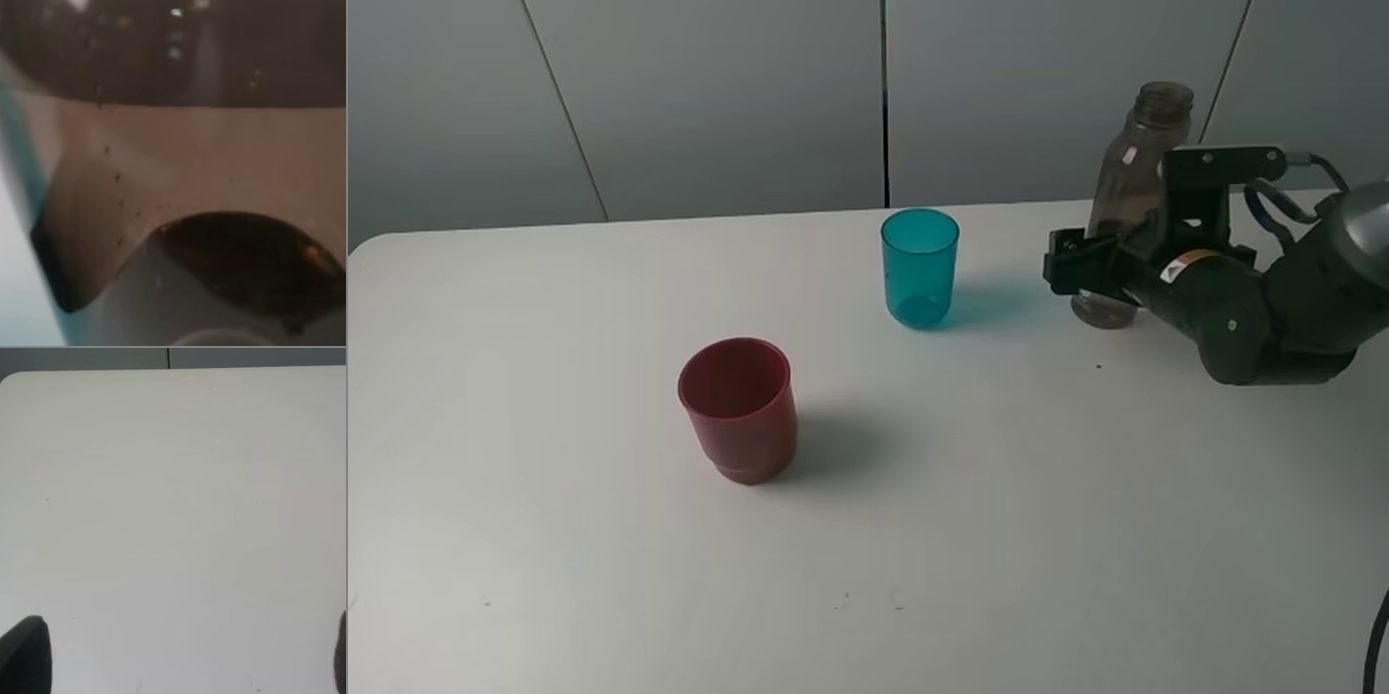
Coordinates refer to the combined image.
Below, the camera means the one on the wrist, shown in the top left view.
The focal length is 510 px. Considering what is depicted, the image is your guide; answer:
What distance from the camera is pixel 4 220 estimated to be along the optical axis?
266mm

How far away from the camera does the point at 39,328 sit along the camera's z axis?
225 mm

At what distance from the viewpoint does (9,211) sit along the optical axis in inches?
10.63

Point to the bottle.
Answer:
(207,155)

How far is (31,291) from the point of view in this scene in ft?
0.781

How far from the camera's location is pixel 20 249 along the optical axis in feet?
0.833

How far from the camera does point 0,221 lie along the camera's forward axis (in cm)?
26.6
